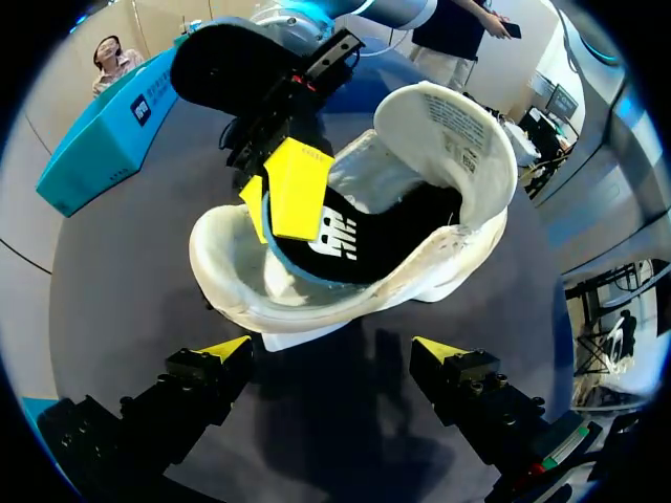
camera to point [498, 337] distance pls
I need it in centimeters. Somewhere near 18.1cm.
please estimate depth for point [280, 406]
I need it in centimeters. The depth is 15.5cm.
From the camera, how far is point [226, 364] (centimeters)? Roughly 7.3cm.
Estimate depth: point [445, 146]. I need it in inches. Somewhere near 3.6in.
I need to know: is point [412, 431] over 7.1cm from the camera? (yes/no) yes
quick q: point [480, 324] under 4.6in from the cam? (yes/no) no
